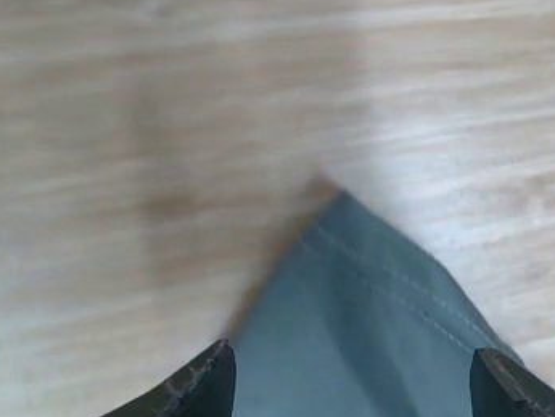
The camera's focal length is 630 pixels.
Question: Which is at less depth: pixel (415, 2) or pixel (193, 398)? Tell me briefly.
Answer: It's pixel (193, 398).

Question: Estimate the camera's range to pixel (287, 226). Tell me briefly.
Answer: 17.6 centimeters or so.

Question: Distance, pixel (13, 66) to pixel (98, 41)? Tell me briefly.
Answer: Straight line: 2.0 centimeters.

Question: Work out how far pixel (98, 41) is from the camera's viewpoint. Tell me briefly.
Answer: 16.0 centimeters or so.

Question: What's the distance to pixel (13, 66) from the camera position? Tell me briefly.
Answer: Pixel (13, 66) sits about 15.8 centimeters away.

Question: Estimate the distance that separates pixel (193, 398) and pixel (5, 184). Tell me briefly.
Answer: Somewhere around 8.2 centimeters.

